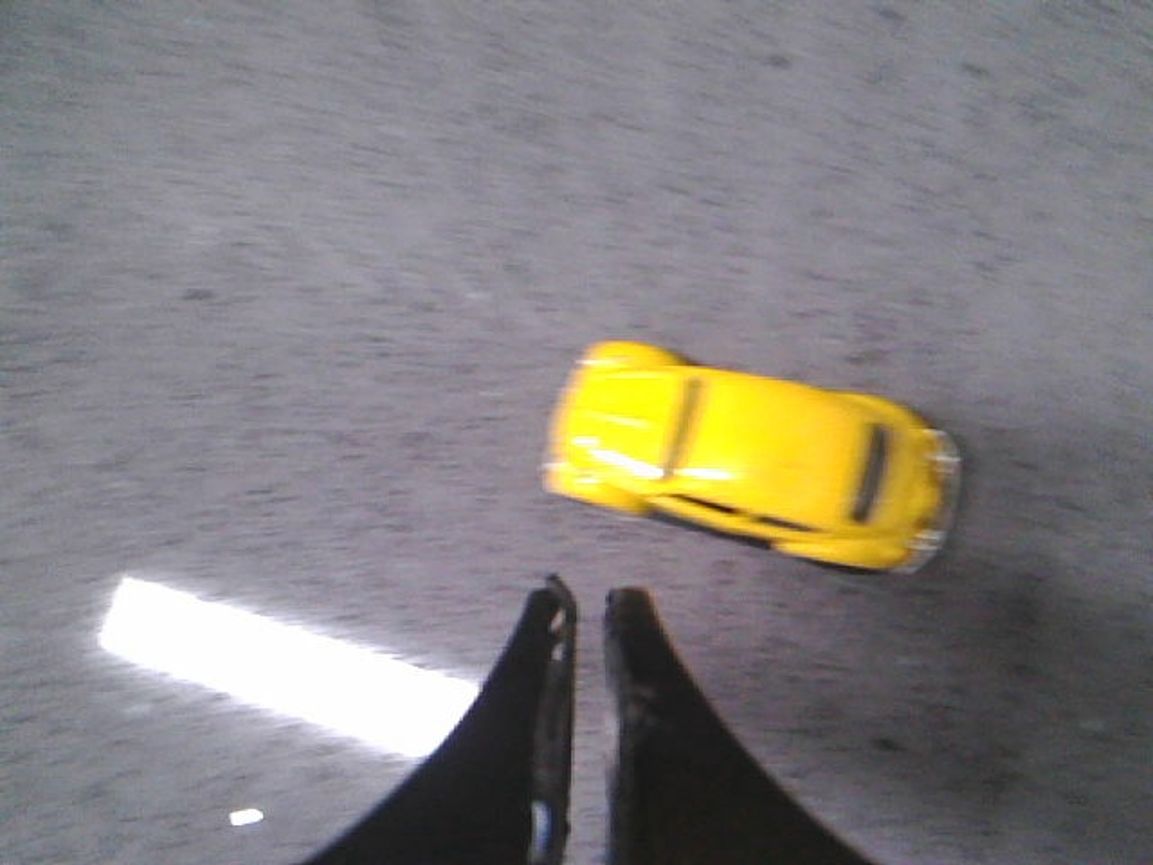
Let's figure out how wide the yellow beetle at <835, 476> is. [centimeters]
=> 4.2 centimeters
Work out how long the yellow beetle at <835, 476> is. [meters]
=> 0.111 meters
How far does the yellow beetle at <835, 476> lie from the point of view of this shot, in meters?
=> 0.224 meters
